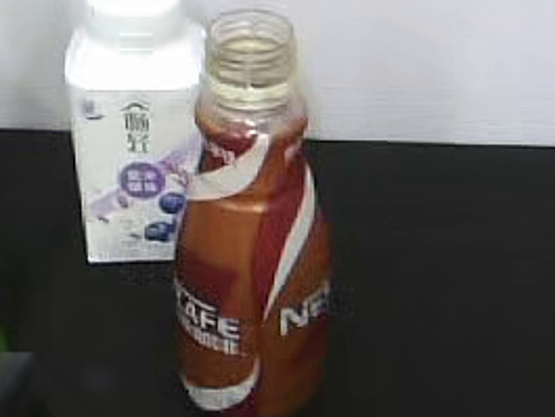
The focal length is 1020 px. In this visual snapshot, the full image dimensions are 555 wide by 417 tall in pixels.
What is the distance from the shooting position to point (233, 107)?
30.8 cm

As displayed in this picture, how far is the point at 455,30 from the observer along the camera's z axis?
1.677ft

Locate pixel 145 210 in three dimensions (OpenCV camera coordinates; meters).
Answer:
(-0.056, 0.001, 0.438)

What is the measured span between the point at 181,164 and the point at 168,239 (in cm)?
3.9

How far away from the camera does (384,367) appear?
14.15 inches

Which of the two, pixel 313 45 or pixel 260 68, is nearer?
pixel 260 68

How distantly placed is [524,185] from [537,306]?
0.10 metres

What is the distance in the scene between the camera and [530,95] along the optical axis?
20.88 inches

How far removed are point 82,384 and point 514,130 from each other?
0.29 m

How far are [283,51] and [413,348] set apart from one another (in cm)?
12.3

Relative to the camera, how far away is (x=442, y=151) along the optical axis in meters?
0.49

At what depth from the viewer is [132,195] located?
434 millimetres

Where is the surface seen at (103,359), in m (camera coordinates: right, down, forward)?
(-0.061, 0.053, 0.363)

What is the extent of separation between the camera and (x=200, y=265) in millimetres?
328

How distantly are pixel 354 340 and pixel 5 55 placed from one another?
260 millimetres

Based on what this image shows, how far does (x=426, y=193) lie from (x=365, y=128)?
88mm

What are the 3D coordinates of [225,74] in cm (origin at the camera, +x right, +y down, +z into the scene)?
(-1.5, -4.0, 30.6)

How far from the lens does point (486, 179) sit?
47.6 cm

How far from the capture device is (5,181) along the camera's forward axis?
0.50 meters

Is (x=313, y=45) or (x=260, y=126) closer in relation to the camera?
(x=260, y=126)

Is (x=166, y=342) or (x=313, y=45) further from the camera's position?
(x=313, y=45)
